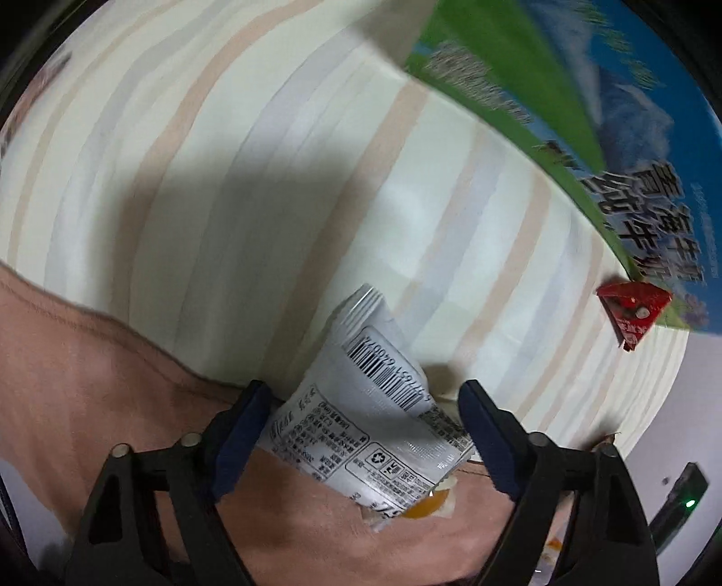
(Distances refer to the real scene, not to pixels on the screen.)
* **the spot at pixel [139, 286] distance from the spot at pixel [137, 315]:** 1.4 cm
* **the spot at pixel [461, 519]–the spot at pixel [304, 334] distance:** 18.4 cm
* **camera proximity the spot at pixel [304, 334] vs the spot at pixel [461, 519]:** The spot at pixel [304, 334]
